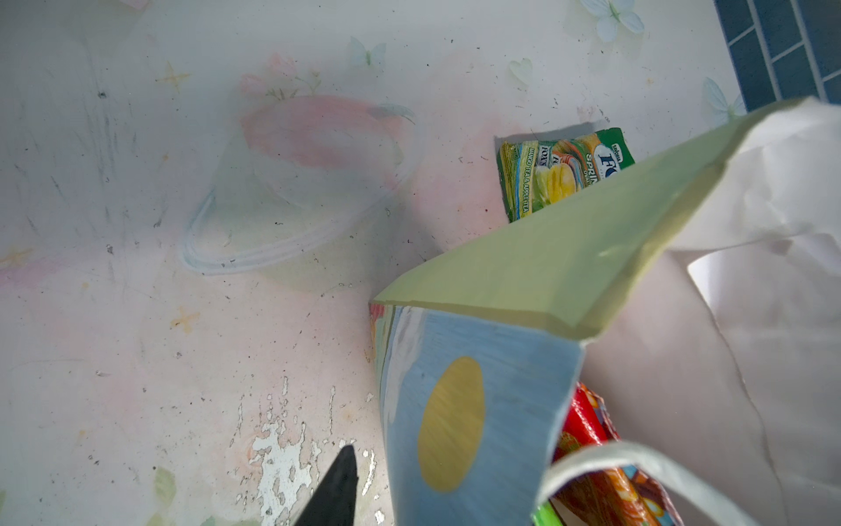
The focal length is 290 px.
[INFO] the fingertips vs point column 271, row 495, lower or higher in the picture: higher
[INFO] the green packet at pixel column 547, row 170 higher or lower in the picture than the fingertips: higher
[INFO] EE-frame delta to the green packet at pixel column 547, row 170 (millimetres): right by 155 / up by 43 / forward by 287
